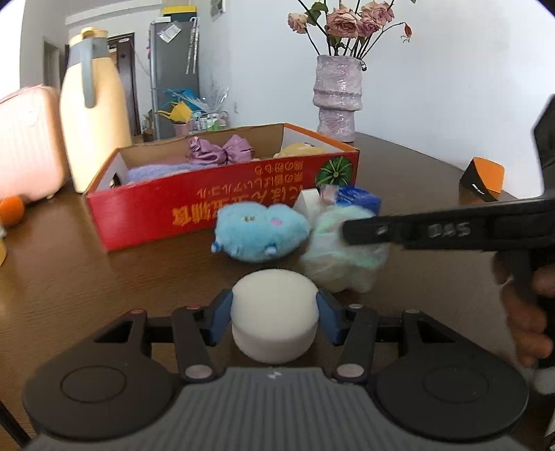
Q1. Quick sanity check: the point at (x=269, y=113) more than 30 inches out from the camera?
A1. yep

Q2. What's the z-distance of the point at (x=362, y=142) from the camera in inches? Digits only.
A2. 26.1

Q3. Find how much deeper the point at (x=270, y=49) is than the point at (x=316, y=43) in this image. Use inches. Digits only.
A3. 11.9

